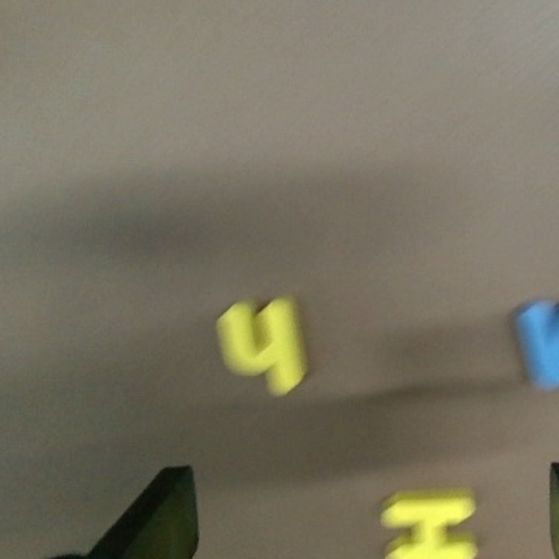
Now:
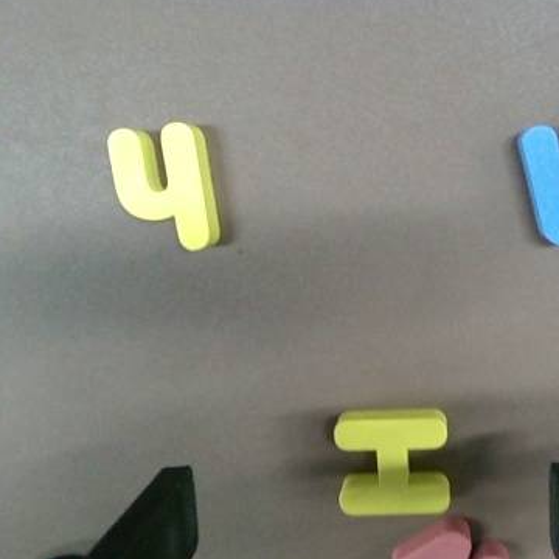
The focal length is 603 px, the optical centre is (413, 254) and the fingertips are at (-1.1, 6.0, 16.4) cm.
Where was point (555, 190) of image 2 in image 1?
[547, 343]
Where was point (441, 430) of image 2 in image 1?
[469, 509]
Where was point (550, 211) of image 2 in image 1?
[542, 357]
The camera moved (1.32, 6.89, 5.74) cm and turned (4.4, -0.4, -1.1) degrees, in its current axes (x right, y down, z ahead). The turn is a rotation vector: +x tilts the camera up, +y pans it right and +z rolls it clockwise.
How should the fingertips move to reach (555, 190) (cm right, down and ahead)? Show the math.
Match in image 1: (547, 343)
Lens distortion: small
Without the rotation = (547, 343) rotated by (-4.4, 0.4, 1.1) degrees = (551, 394)
Parallax in y = 394 - 190 = 204 px
Pixels from centre = 394 - 254 = 140 px
Depth = (focal length * move down - pixels from centre * move ahead) / parallax = (603 * 6.89 - 140 * 5.74) / 204 = (4154.67 - 803.6) / 204 = 3351.07 / 204 = 16.4 cm
Right of the camera = (x - centre x) * depth / focal length = (555 - 413) * 16.4 / 603 = 3.9 cm
Down from the camera = (y - centre y) * depth / focal length = (190 - 254) * 16.4 / 603 = -1.7 cm
Offset = (right, down, depth) - fingertips = (3.9, -1.7, 16.4) - (-1.1, 6.0, 16.4) = (5.0, -7.7, 0.0) cm
If I closed now, would that point be between the fingertips? no
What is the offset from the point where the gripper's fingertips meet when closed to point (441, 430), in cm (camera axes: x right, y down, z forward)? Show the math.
Match in image 1: (469, 509)
Lens distortion: small
Without the rotation = (469, 509) rotated by (-4.4, 0.4, 1.1) degrees = (470, 567)
Parallax in y = 567 - 430 = 137 px
Pixels from centre = 567 - 254 = 313 px
Depth = (focal length * move down - pixels from centre * move ahead) / parallax = (603 * 6.89 - 313 * 5.74) / 137 = (4154.67 - 1796.62) / 137 = 2358.05 / 137 = 17.2 cm
Right of the camera = (x - centre x) * depth / focal length = (441 - 413) * 17.2 / 603 = 0.8 cm
Down from the camera = (y - centre y) * depth / focal length = (430 - 254) * 17.2 / 603 = 5.0 cm
Offset = (right, down, depth) - fingertips = (0.8, 5.0, 17.2) - (-1.1, 6.0, 16.4) = (1.9, -1.0, 0.8) cm
If I closed now, would that point be between the fingertips? maybe
